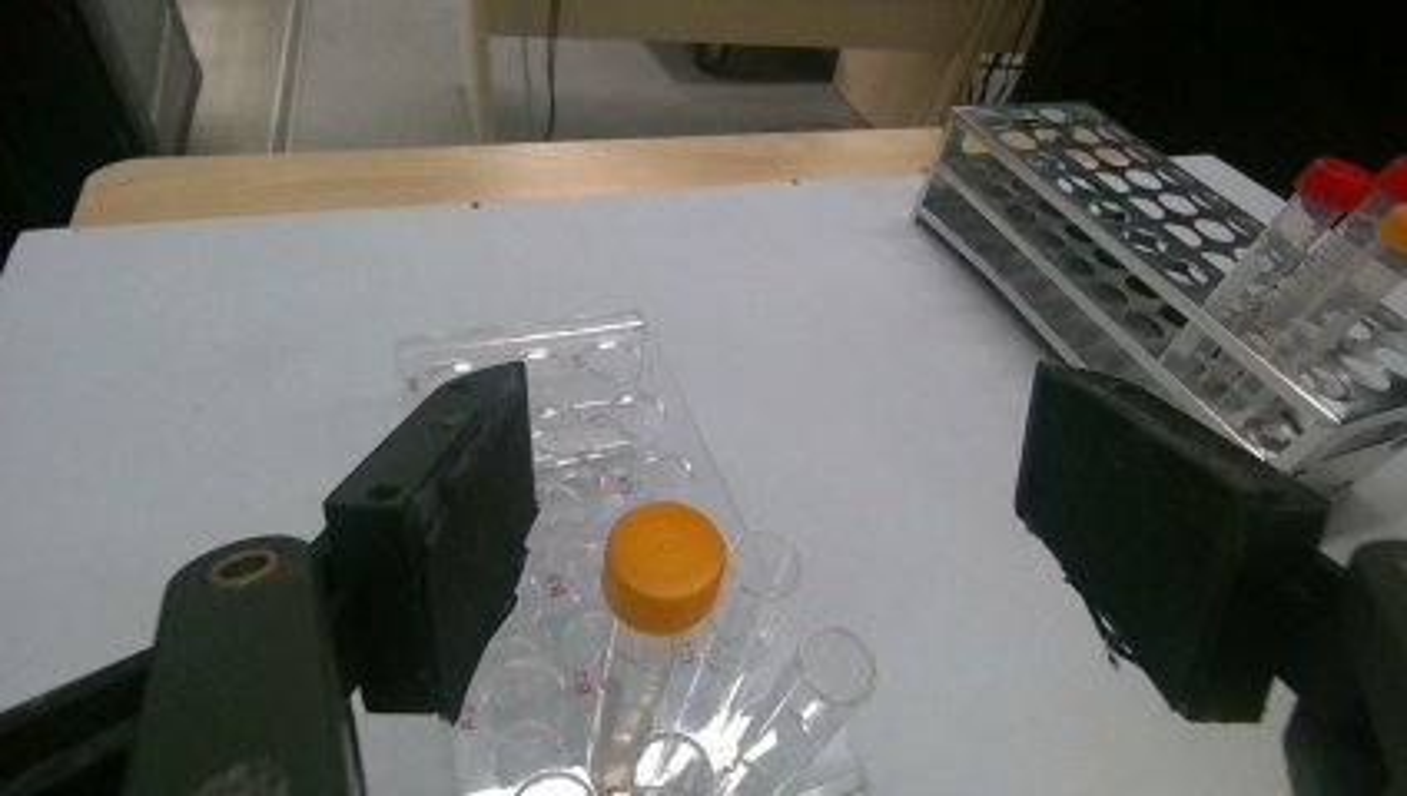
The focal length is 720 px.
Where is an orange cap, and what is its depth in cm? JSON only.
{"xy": [665, 555], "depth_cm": 12.1}
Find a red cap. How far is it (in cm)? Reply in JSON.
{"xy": [1335, 184], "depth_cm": 25.2}
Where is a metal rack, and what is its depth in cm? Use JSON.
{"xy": [1096, 233], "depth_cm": 33.0}
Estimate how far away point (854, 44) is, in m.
1.633
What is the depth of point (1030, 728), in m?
0.234
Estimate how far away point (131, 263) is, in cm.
32.1
